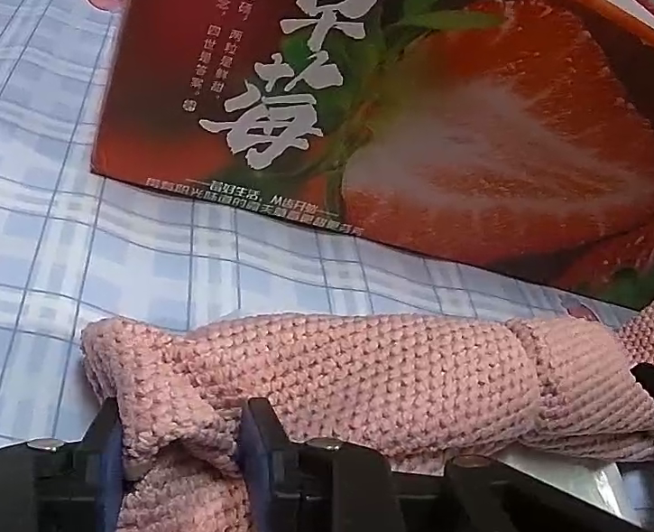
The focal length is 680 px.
- Could you estimate how far the surface at (x=23, y=402) is from the camera in inches?
- 6.2 in or so.
- The surface at (x=101, y=393) — depth in inches?
- 6.2 in or so.
- How far is the surface at (x=529, y=165) from me, looking through this camera in inches?
- Looks like 10.1 in.
- Which is farther out, the surface at (x=192, y=11) or the surface at (x=455, y=300)?
- It's the surface at (x=455, y=300).
- Estimate the distance from the camera to the surface at (x=227, y=217). I need it in inches.
- Looks like 9.8 in.
- dist the surface at (x=227, y=217) to the surface at (x=455, y=300) in inches?
- About 3.8 in apart.
- Determine whether the surface at (x=156, y=114) is located at a distance greater than 5 in from the camera. Write 1 for yes and 0 for no.
- 1
